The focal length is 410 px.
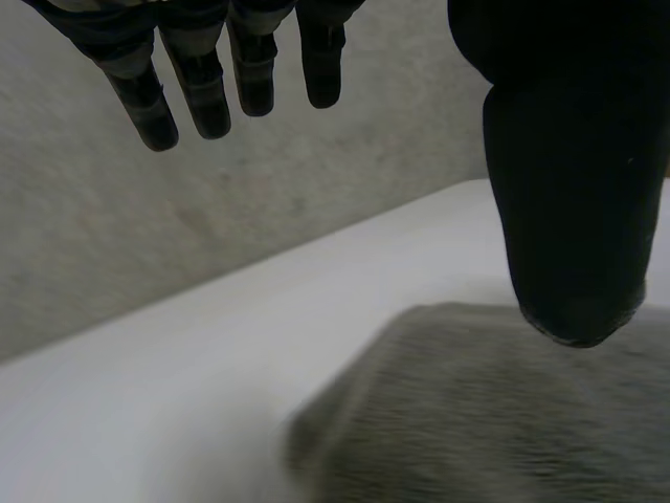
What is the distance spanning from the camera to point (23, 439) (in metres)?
0.386

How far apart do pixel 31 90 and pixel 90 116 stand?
0.221ft

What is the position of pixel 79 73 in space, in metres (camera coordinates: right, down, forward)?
(-0.341, -0.241, 0.541)

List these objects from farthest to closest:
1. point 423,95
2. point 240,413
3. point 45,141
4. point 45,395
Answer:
point 423,95
point 45,141
point 45,395
point 240,413

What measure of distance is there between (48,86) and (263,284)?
378 mm

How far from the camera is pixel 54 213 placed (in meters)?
0.552

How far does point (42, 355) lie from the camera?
550 mm

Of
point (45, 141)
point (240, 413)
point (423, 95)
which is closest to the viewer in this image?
point (240, 413)

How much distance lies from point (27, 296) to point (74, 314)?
62 mm

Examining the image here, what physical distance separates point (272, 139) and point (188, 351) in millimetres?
392

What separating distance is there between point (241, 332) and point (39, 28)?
0.459 metres

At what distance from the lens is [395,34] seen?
785mm

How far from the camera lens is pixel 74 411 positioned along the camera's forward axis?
0.404 metres

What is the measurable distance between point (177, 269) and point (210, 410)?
13.49 inches

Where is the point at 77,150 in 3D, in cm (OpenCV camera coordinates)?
(-35.1, -14.2, 55.4)

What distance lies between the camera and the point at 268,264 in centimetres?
64.5

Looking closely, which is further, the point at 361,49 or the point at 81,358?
the point at 361,49

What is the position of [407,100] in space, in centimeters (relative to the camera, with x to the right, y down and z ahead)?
(14.5, -31.2, 82.7)

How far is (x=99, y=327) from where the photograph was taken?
1.914 ft

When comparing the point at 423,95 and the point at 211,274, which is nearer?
the point at 211,274

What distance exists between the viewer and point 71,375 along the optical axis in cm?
47.6

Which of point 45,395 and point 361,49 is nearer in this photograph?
point 45,395

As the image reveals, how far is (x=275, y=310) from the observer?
1.643ft
